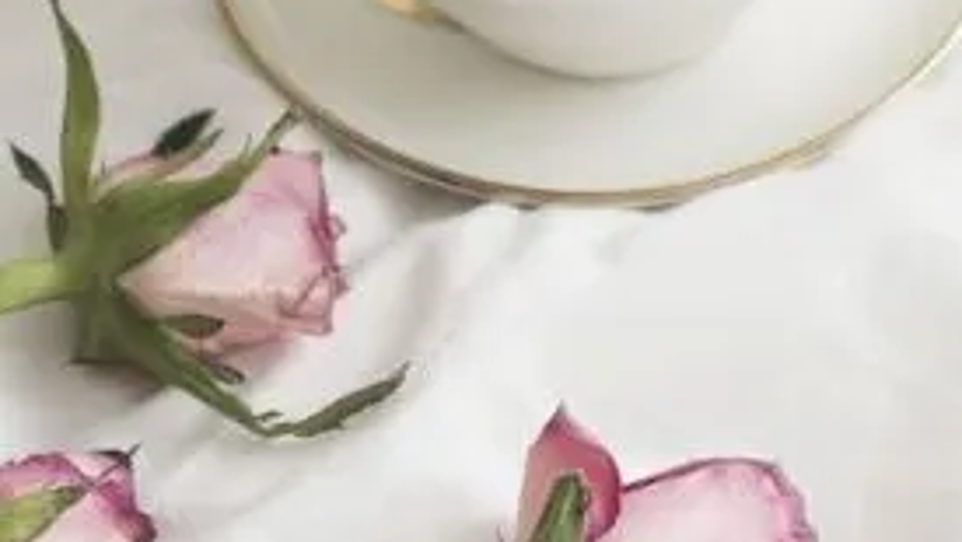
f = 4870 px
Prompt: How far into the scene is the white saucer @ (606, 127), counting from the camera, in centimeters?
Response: It's roughly 67.4 cm from the lens.

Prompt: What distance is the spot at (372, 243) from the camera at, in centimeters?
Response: The depth is 67.0 cm.

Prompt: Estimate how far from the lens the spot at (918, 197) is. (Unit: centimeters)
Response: 66.5 cm from the camera.

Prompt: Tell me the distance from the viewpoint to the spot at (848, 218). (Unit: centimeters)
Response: Around 66.3 cm.

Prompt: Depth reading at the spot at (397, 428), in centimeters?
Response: Looks like 64.2 cm.

